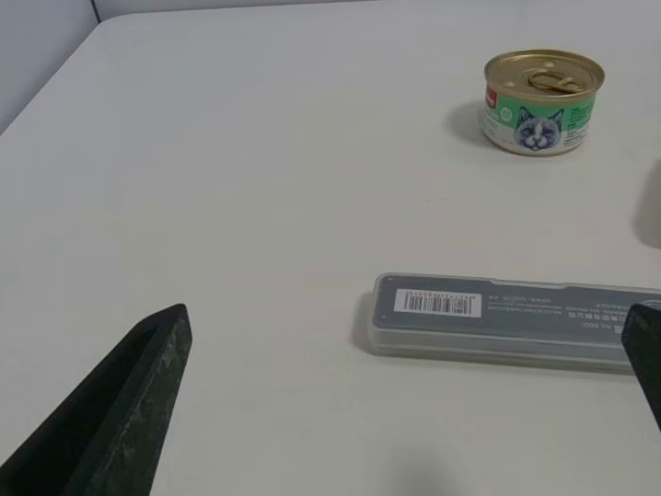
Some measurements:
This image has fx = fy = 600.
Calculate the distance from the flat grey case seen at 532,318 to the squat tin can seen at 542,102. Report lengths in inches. 5.9 in.
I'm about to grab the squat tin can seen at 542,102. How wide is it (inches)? 2.3 in.
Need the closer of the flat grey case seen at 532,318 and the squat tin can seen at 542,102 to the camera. The flat grey case.
